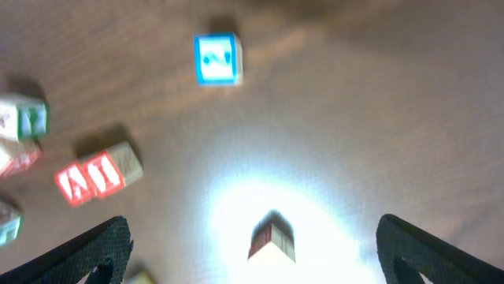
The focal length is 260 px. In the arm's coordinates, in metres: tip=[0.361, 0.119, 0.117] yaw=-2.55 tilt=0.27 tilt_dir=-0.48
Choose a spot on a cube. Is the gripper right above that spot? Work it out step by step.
Cube: pixel (217, 46)
Where the gripper would land: (270, 153)
Error right in the picture ≈ -0.036 m
Error up in the picture ≈ 0.083 m
Picture right, in the arm's axes = (cos(yaw), sin(yaw)) = (cos(-2.55), sin(-2.55)) = (-0.830, -0.558)
Picture up, in the arm's axes = (-sin(yaw), cos(yaw)) = (0.558, -0.830)
Move = error right × picture right + error up × picture up = -0.036 × (-0.830, -0.558) + 0.083 × (0.558, -0.830) = (0.076, -0.049) m
Goal = tip + move = (0.361, 0.119) + (0.076, -0.049) = (0.437, 0.070) m
Length of the move = √(0.076² + (-0.049)²) = 0.090 m
Lined up (within 0.02 m)? 0.090 ≥ 0.02, so no
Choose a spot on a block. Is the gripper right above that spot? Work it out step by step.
Block: pixel (24, 110)
Where the gripper would land: (270, 153)
Error right in the picture ≈ -0.210 m
Error up in the picture ≈ 0.036 m
Picture right, in the arm's axes = (cos(yaw), sin(yaw)) = (cos(-2.55), sin(-2.55)) = (-0.830, -0.558)
Picture up, in the arm's axes = (-sin(yaw), cos(yaw)) = (0.558, -0.830)
Move = error right × picture right + error up × picture up = -0.210 × (-0.830, -0.558) + 0.036 × (0.558, -0.830) = (0.194, 0.087) m
Goal = tip + move = (0.361, 0.119) + (0.194, 0.087) = (0.555, 0.206) m
Length of the move = √(0.194² + 0.087²) = 0.213 m
Lined up (within 0.02 m)? 0.213 ≥ 0.02, so no
